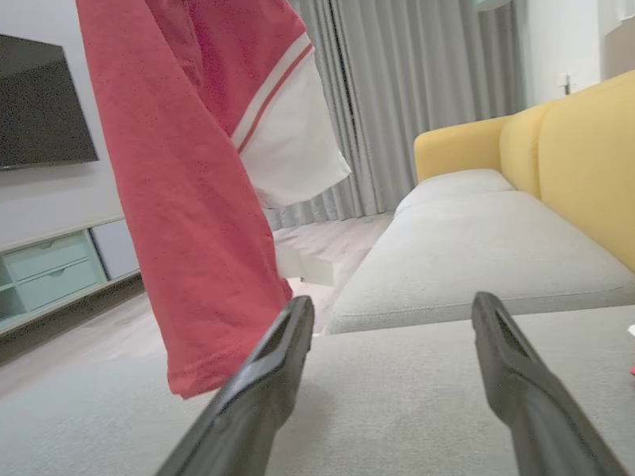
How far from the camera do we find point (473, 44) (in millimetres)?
3341

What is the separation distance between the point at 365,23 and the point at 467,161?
68.17 inches

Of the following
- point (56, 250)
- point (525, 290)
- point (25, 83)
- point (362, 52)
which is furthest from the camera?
point (362, 52)

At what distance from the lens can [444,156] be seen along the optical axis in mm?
2771

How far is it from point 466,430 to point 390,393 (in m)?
0.085

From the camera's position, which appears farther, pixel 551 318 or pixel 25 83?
pixel 25 83

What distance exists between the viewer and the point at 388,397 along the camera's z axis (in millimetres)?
340

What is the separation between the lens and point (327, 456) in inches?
11.48

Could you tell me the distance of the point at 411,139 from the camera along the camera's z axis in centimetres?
368.3

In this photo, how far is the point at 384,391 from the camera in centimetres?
35.2

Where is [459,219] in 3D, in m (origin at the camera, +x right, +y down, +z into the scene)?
(0.406, -0.056, 1.094)

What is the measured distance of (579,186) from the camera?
3.119 feet

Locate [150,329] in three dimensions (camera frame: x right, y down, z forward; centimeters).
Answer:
(-78.3, 44.2, 198.6)

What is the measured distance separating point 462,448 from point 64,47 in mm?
3478

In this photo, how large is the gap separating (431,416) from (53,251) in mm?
2418

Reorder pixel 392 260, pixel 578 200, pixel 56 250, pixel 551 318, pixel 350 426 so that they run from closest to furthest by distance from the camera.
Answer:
pixel 350 426 < pixel 551 318 < pixel 392 260 < pixel 578 200 < pixel 56 250

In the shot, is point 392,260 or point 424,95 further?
point 424,95

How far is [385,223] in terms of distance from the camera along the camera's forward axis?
332.9 centimetres

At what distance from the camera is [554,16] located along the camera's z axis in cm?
208.6

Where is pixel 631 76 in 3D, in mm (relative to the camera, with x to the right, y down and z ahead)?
(638, -338, 729)

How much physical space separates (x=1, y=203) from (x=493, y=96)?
354.8 cm

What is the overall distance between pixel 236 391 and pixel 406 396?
0.973 ft

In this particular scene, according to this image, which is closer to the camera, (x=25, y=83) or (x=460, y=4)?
(x=25, y=83)
